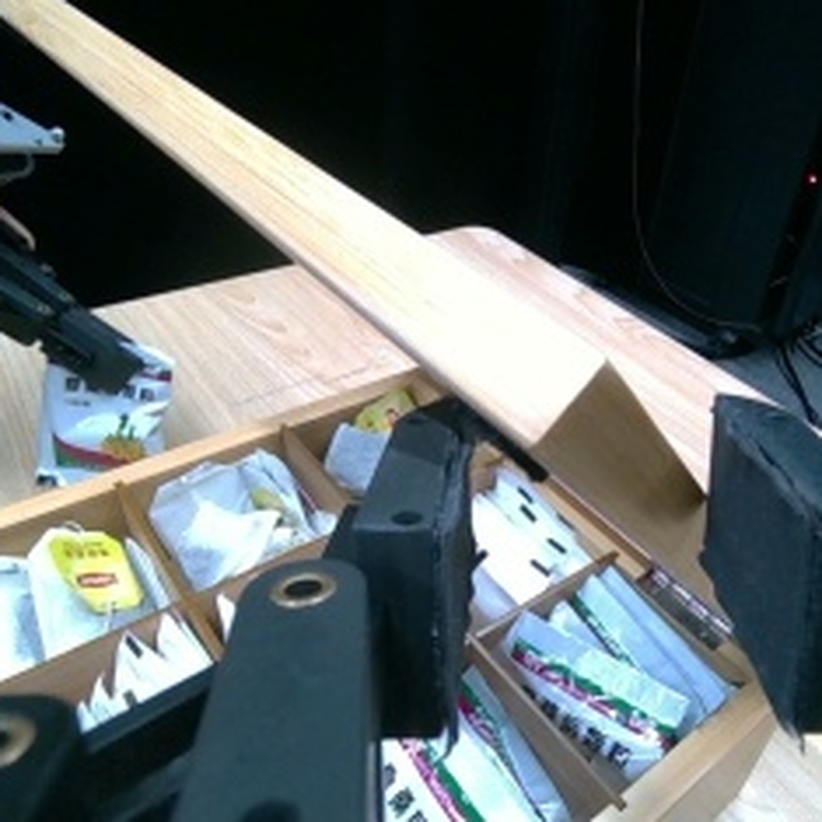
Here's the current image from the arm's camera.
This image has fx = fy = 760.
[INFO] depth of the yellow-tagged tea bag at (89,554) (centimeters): 27.5
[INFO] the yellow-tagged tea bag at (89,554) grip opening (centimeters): 2.1
